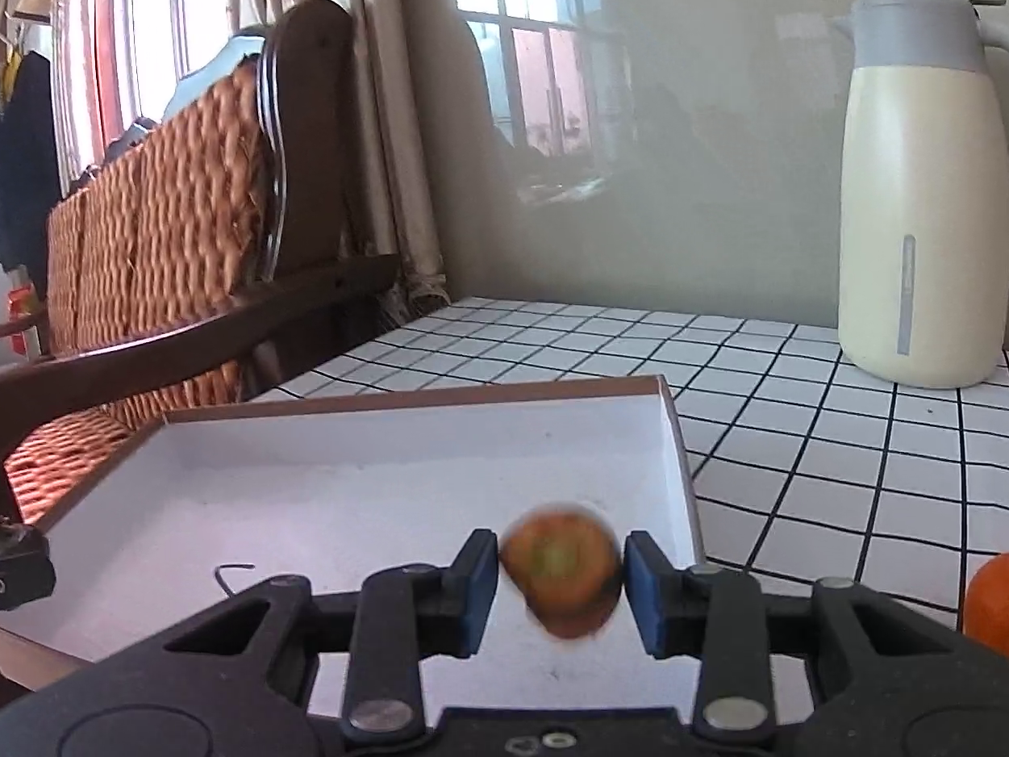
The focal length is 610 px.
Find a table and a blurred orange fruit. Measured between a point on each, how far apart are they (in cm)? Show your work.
Table: at (898, 466), depth ~ 28.5 cm
Blurred orange fruit: at (564, 580), depth ~ 12.7 cm
Offset in the image plane ~ 17.9 cm
Depth offset = 28.5 - 12.7 = 15.8 cm
Total distance = sqrt(offset in the image plane**2 + depth offset**2) = sqrt(17.9**2 + 15.8**2) = 23.9 cm
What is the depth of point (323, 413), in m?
0.333
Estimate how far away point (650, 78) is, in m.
0.509
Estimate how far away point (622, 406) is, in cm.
31.1
